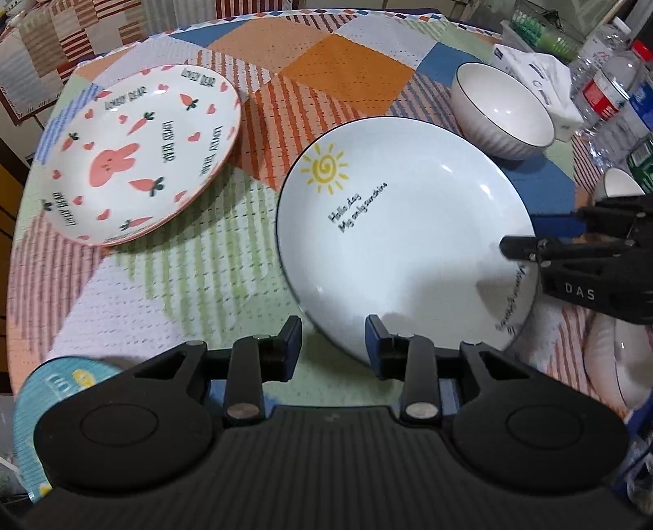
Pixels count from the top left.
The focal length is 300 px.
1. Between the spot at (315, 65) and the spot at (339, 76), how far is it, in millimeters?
around 32 mm
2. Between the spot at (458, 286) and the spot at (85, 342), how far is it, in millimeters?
around 284 mm
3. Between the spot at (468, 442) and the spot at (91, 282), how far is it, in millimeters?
around 256 mm
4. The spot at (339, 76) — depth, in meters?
around 0.292 m
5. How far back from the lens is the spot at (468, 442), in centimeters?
around 4.7 cm
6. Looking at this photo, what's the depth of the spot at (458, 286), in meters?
around 0.205 m
